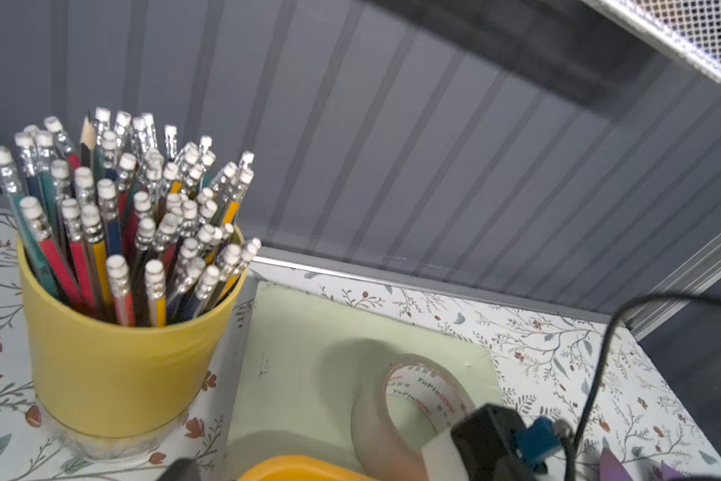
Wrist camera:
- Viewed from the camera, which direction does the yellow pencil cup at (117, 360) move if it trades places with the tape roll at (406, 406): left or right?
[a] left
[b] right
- [b] right
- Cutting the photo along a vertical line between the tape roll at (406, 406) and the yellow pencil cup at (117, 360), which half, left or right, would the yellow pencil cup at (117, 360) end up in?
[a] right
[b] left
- [b] left
